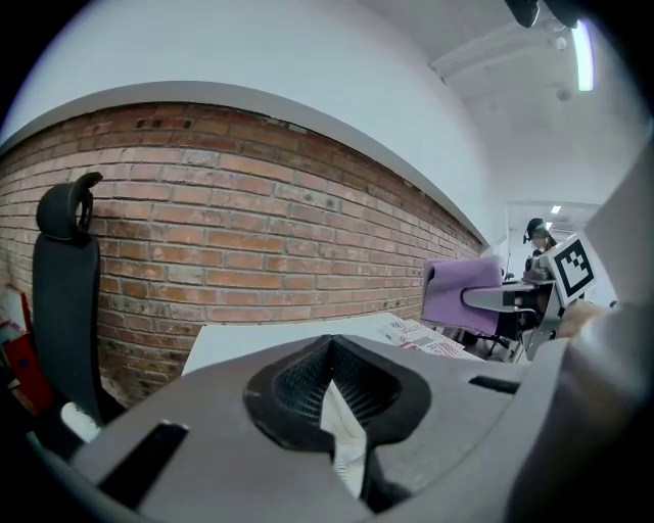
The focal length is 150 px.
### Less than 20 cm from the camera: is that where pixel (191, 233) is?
no

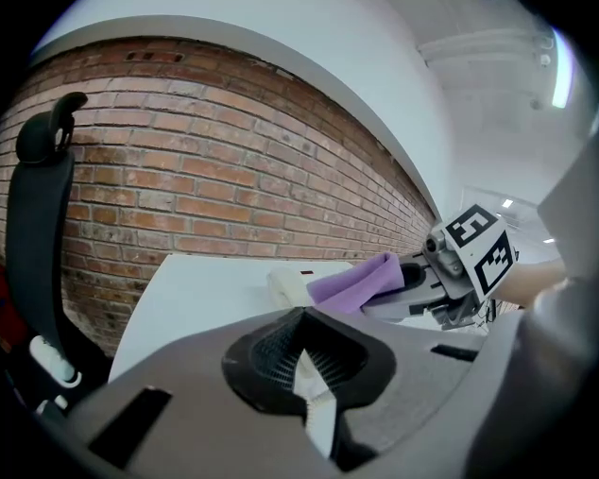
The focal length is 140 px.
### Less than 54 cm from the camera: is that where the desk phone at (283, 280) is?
yes

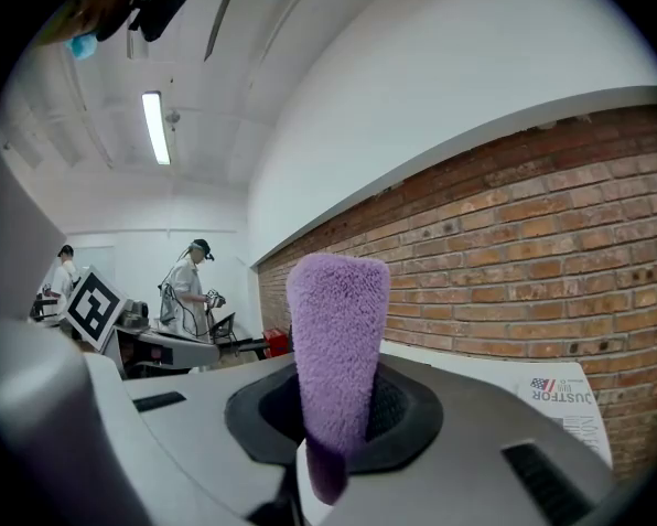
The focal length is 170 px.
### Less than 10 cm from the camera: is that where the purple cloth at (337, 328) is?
yes

